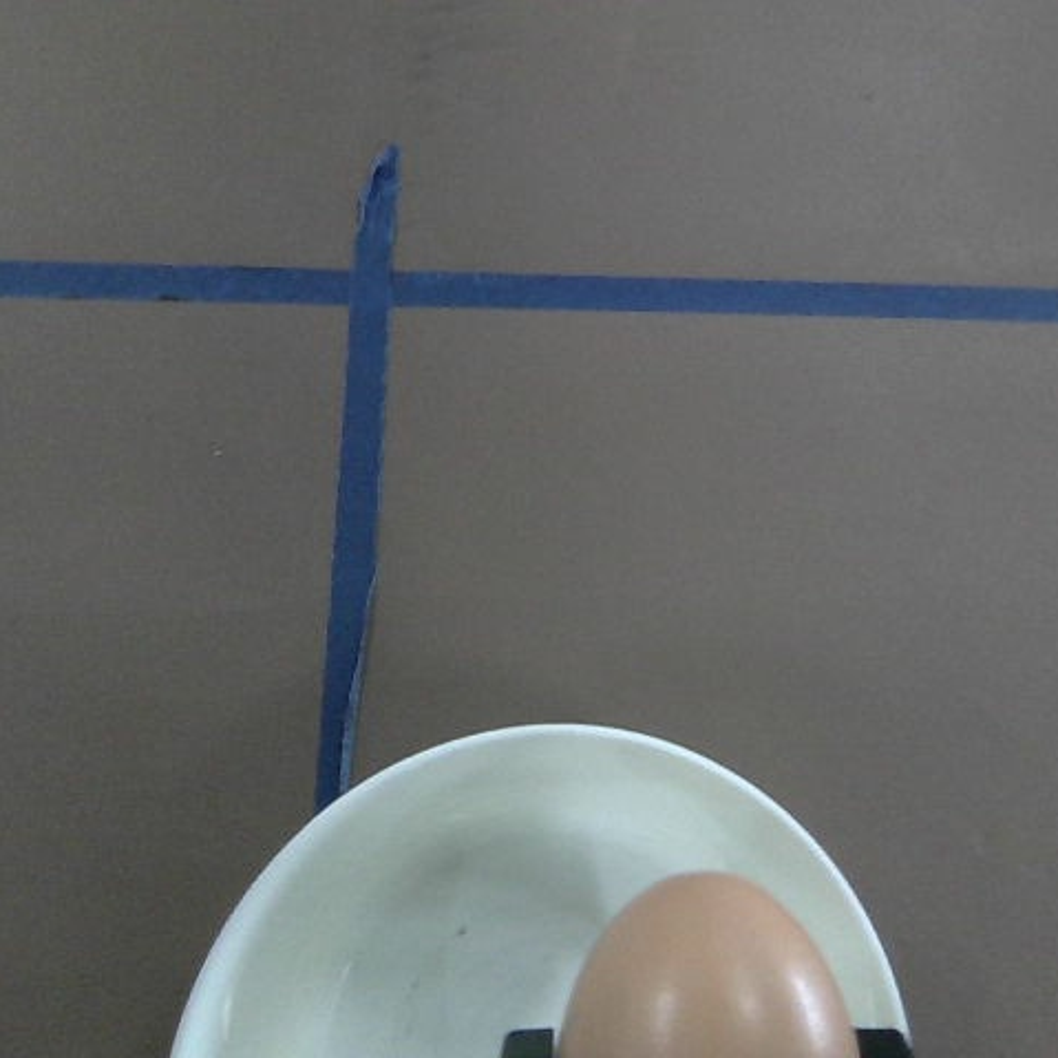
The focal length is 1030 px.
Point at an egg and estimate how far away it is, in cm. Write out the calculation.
Location: (703, 970)
Endpoints: (584, 965), (827, 965)
Apparent size = 827 - 584 = 243 px
True size: about 3.8 cm
Depth = focal length * true size / apparent size = 1030 * 3.8 / 243 = 16.1 cm
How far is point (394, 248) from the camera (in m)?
0.255
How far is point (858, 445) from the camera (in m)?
0.253
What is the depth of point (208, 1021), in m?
0.161
